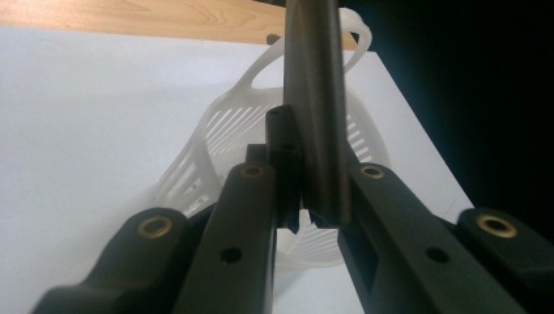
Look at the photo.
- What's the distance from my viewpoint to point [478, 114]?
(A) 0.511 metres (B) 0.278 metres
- (A) 0.511 metres
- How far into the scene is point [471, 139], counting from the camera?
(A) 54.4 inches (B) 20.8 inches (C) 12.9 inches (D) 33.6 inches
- (B) 20.8 inches
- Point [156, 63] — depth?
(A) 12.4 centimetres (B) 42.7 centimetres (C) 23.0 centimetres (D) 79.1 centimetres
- (C) 23.0 centimetres
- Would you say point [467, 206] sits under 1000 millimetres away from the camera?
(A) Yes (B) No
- (A) Yes
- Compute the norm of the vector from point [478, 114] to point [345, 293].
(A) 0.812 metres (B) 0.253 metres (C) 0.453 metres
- (C) 0.453 metres
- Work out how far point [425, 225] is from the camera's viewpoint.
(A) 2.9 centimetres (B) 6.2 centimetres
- (B) 6.2 centimetres
